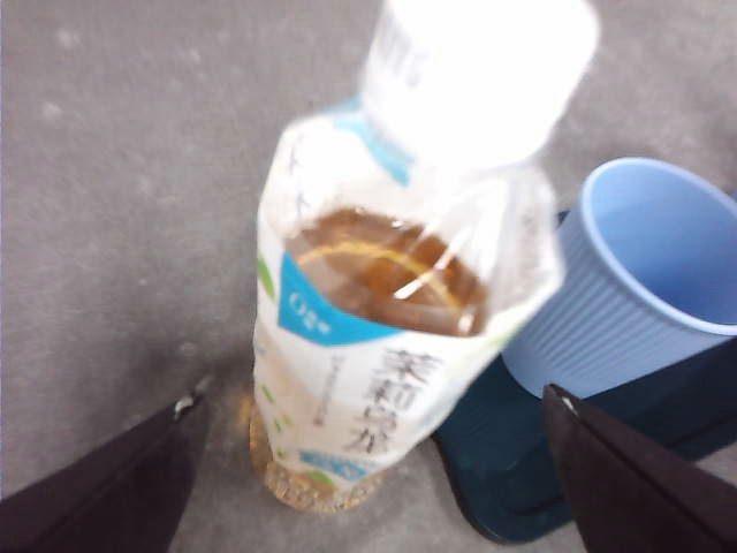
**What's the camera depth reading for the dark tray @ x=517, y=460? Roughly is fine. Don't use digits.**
Ten inches.

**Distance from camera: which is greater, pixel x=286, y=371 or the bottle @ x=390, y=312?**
Pixel x=286, y=371.

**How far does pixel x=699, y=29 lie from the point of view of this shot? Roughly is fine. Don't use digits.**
Twenty-two inches.

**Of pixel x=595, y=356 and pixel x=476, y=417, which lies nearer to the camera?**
Pixel x=595, y=356.

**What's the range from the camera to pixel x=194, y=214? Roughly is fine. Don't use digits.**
Twelve inches.

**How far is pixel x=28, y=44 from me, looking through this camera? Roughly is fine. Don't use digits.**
Fourteen inches.

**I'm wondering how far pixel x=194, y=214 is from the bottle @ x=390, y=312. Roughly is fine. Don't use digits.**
Nine inches.

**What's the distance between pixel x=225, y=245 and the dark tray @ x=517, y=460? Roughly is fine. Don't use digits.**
Seven inches.

